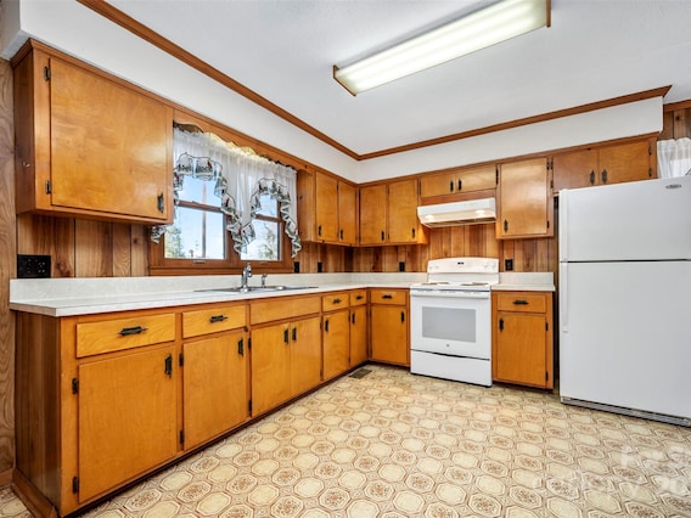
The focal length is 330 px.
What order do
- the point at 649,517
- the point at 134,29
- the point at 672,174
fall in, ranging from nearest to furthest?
the point at 649,517
the point at 134,29
the point at 672,174

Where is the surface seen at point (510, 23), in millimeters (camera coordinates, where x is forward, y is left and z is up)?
(1871, -941, 1340)

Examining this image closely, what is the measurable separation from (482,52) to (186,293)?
263 cm

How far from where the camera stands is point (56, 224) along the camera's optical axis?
6.56 ft

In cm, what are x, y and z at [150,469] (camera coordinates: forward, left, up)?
(180, 102, -111)

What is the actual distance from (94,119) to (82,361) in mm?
1286

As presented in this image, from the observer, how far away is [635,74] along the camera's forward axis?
245 centimetres

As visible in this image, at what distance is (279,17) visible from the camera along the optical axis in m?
1.96

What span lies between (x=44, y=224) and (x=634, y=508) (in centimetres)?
337

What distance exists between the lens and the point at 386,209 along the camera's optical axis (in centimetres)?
414

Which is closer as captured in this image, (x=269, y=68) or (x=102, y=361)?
(x=102, y=361)

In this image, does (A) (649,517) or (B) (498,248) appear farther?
(B) (498,248)

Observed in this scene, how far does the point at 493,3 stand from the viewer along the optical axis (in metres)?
1.79

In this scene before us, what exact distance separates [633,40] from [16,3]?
3.49 meters

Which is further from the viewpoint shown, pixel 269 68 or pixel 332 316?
pixel 332 316

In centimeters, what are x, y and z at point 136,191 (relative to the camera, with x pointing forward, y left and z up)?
(207, 126, 41)

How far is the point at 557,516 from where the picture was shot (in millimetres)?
1475

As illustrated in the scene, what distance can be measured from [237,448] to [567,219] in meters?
2.98

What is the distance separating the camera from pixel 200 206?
9.04ft

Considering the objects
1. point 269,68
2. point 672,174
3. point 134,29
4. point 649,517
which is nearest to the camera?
point 649,517

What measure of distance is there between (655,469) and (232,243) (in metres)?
3.22

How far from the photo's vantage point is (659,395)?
232 cm

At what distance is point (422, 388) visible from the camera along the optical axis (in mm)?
3111
